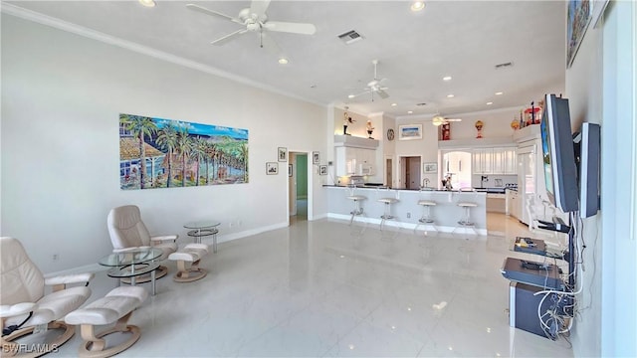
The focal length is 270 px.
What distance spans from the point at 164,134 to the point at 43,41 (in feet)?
6.31

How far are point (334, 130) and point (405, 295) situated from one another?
6.33 meters

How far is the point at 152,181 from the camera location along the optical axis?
15.9 ft

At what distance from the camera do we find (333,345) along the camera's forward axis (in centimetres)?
248

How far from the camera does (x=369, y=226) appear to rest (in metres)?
7.61

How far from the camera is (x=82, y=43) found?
4.10 m

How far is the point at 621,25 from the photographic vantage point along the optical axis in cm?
129

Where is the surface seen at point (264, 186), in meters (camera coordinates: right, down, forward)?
(-1.37, 0.19, 6.89)

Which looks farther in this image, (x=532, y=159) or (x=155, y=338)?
(x=532, y=159)

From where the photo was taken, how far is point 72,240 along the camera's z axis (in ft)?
13.3

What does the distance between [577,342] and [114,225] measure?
5.39 m

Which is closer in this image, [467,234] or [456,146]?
[467,234]

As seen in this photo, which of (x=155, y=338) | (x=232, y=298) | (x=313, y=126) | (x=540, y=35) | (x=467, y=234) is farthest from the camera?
(x=313, y=126)

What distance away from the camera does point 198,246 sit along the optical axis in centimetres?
422

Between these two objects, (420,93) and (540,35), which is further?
(420,93)

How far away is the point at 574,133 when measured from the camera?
205 centimetres

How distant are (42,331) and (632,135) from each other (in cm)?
468

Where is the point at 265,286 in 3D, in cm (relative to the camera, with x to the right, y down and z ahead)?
(-72, 147, 370)

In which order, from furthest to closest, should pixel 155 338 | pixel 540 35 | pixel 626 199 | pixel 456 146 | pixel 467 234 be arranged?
pixel 456 146 → pixel 467 234 → pixel 540 35 → pixel 155 338 → pixel 626 199

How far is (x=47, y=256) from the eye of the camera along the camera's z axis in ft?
12.6

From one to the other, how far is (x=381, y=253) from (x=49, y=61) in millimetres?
6043

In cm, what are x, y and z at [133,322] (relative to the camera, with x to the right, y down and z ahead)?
(-194, 151, 287)

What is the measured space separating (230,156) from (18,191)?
3.25 m
